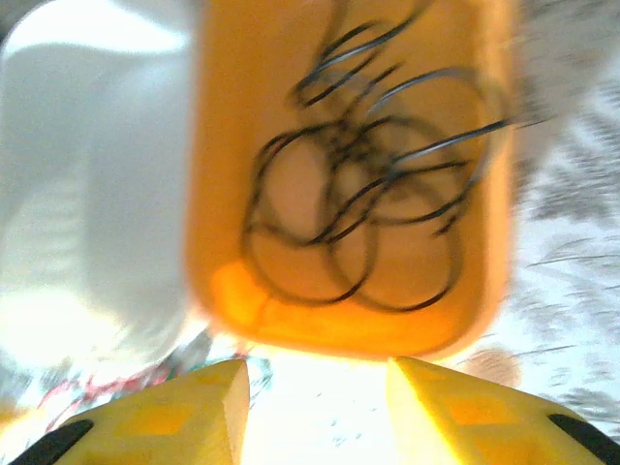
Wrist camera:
(1) Robot, is the orange bin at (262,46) under 120 mm from your finger tips? Yes or no?
Solution: no
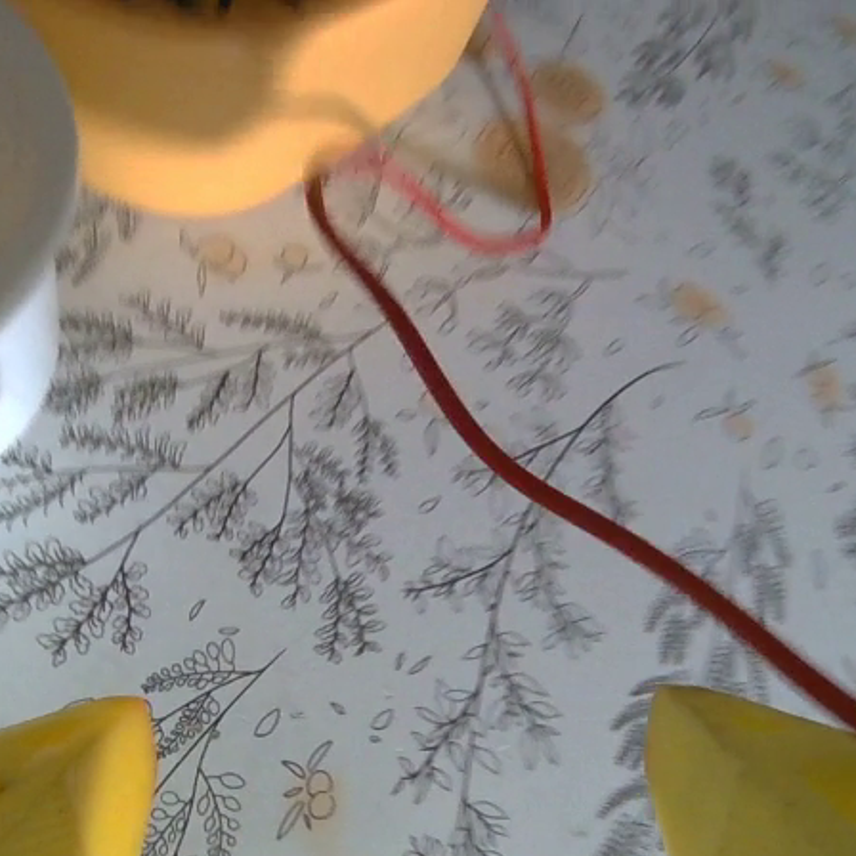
(2) Robot, is the floral-printed table covering under 100 mm from your finger tips? Yes or no?
Solution: yes
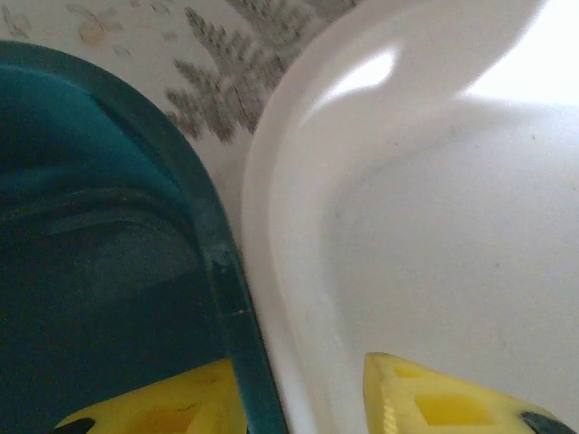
(3) Robot, is the floral-printed table covering under 170 mm from your finger tips? Yes or no?
Solution: yes
